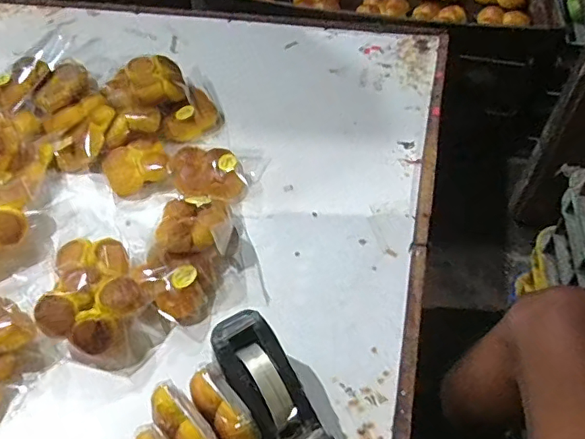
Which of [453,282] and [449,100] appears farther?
[449,100]

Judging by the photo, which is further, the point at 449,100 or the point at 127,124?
the point at 449,100

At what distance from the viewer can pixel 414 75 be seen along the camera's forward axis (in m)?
1.03

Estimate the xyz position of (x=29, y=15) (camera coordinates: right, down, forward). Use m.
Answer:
(-0.653, -0.507, 1.228)

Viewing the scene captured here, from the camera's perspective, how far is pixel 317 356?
26.81 inches

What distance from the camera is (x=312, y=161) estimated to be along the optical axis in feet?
2.97

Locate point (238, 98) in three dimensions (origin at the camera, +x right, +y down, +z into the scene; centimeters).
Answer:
(-10.9, -24.2, 100.5)

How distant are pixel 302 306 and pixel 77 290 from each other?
0.31 meters

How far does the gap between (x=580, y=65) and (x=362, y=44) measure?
0.42 meters

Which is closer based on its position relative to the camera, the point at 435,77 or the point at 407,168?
the point at 407,168

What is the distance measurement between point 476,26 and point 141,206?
0.82 meters

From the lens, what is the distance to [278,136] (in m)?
0.94

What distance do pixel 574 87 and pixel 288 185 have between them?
0.53 m

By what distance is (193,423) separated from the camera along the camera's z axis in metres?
0.52

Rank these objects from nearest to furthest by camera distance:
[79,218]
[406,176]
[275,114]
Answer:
[79,218], [406,176], [275,114]

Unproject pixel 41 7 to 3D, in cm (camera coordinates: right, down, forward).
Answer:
(-63.2, -53.5, 124.7)

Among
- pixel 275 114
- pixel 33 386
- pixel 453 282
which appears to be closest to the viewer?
pixel 33 386

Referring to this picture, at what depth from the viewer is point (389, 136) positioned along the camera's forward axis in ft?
3.06

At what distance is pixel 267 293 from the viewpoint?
74.1cm

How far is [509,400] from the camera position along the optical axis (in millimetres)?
575

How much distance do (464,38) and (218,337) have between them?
37.08 inches

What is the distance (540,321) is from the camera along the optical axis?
1.599 ft

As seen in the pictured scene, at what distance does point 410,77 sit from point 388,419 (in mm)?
672
